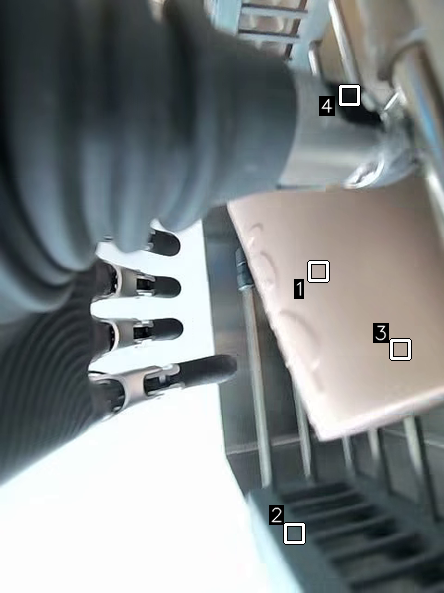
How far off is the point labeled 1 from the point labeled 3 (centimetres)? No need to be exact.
Roughly 3 centimetres.
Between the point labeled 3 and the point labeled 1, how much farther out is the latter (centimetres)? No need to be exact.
The point labeled 1 is 2 centimetres farther back.
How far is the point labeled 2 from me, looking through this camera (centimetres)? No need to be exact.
Looks like 14 centimetres.
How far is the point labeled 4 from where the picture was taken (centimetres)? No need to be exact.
It's roughly 7 centimetres from the lens.
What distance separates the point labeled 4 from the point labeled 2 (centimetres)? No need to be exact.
~18 centimetres
